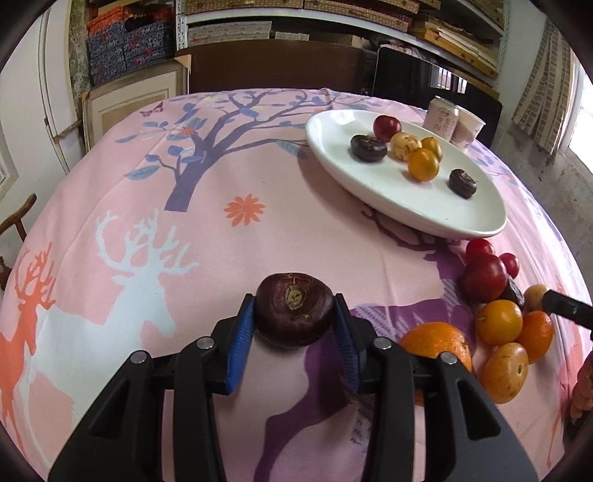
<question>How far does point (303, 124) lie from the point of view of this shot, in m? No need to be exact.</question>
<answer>0.30</answer>
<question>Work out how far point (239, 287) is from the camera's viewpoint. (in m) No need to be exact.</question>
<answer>0.14</answer>
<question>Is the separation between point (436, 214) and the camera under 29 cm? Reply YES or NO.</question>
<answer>YES</answer>
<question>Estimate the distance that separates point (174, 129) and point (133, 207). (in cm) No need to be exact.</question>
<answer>18</answer>
